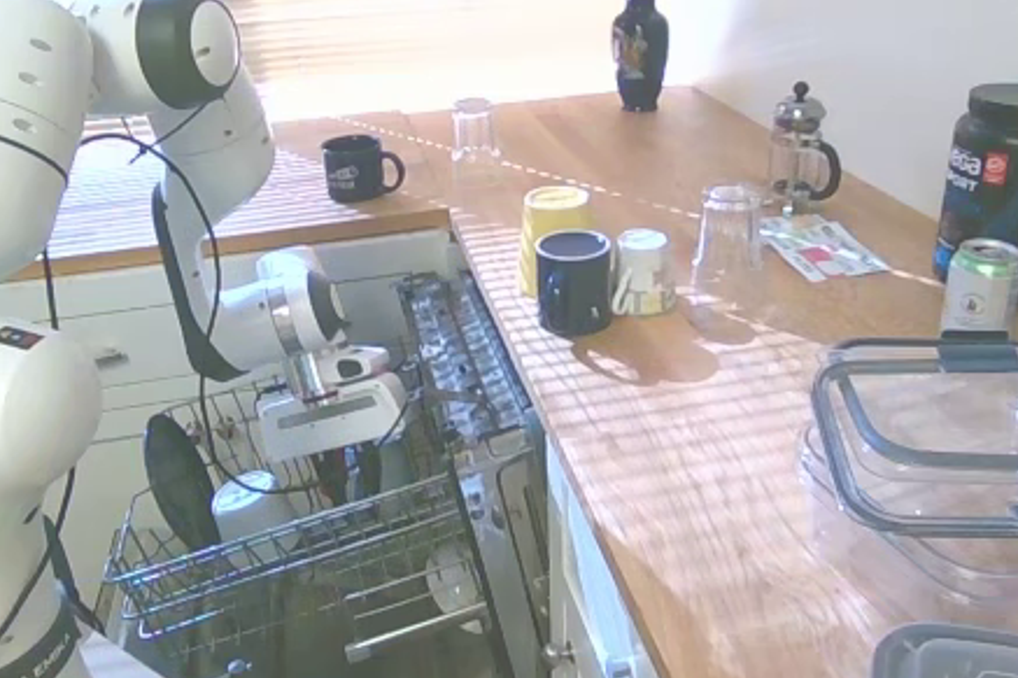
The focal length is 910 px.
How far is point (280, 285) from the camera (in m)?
1.029
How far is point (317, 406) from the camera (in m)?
1.137
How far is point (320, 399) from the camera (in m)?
1.119
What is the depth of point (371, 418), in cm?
111.2
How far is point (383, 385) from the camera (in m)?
1.099
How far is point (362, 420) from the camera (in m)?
1.116
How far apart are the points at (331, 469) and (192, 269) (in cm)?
34.5
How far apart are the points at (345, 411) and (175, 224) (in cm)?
33.6
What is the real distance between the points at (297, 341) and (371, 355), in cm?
11.6
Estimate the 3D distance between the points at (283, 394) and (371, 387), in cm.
13.6
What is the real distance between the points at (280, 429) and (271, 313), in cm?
21.0
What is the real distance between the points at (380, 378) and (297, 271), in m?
0.170
